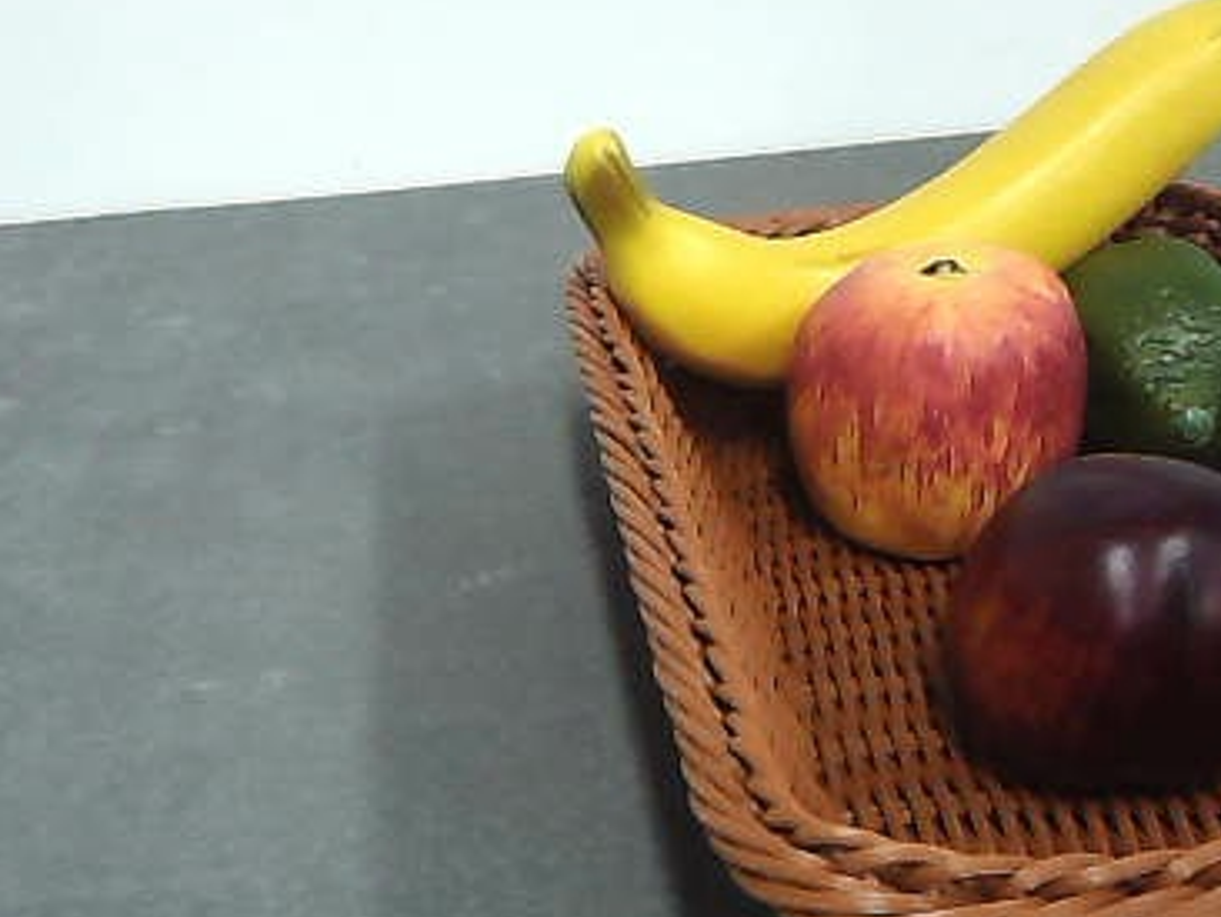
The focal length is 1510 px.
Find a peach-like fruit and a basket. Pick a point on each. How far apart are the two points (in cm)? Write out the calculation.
Peach-like fruit: at (939, 391), depth ~ 34.1 cm
Basket: at (1115, 891), depth ~ 20.7 cm
Gap in the image plane ~ 9.1 cm
Depth gap = 34.1 - 20.7 = 13.4 cm
Straight-line distance = sqrt(gap in the image plane**2 + depth gap**2) = sqrt(9.1**2 + 13.4**2) = 16.2 cm
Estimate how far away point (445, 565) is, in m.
0.414
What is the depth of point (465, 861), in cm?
31.1
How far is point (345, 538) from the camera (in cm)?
43.1
